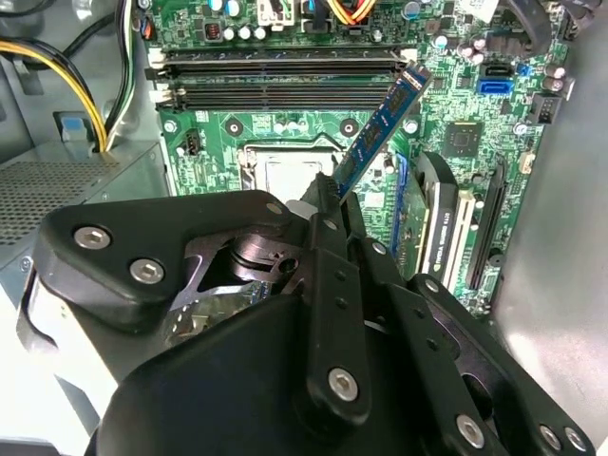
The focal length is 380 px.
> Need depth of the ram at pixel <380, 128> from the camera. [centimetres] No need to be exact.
about 15 cm
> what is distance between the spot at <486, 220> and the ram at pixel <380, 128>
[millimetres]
about 143 mm
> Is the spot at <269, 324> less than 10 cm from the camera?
yes
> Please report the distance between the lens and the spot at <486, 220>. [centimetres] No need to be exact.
about 26 cm
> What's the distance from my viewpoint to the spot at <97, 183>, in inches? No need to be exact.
about 8 in
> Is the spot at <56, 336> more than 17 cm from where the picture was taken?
no
